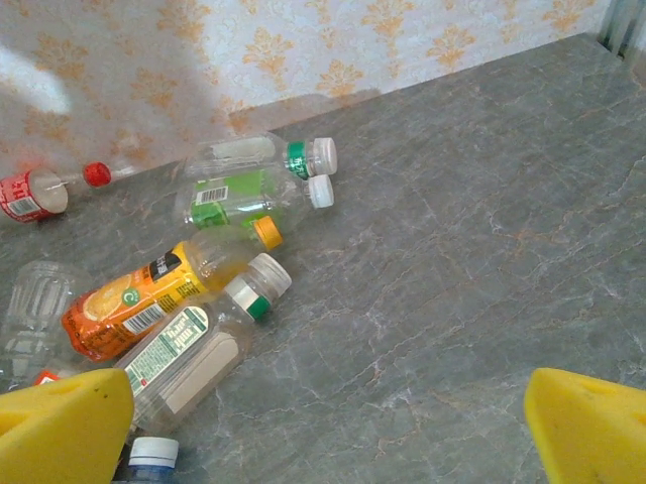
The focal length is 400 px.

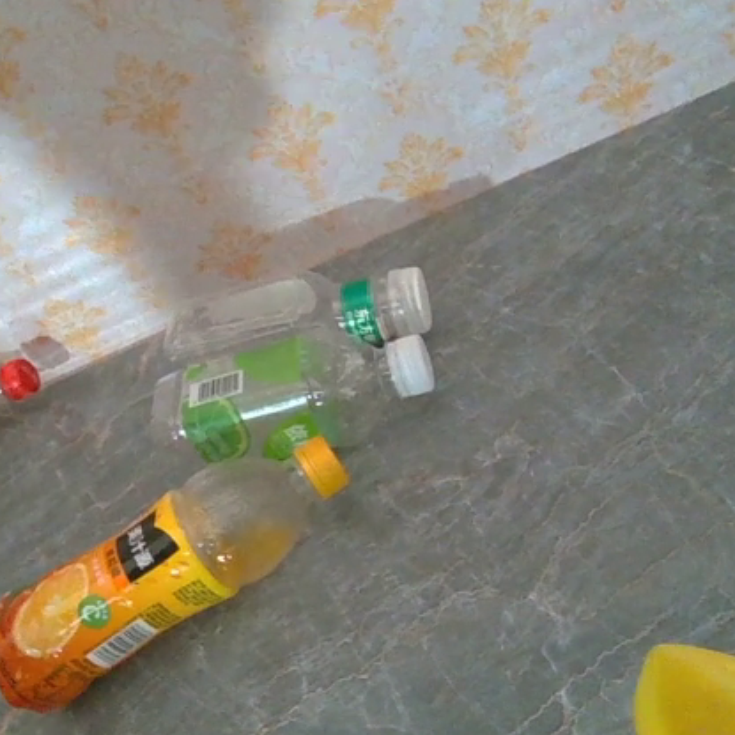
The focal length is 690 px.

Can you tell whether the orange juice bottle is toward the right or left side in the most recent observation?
left
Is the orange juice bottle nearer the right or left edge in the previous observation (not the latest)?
left
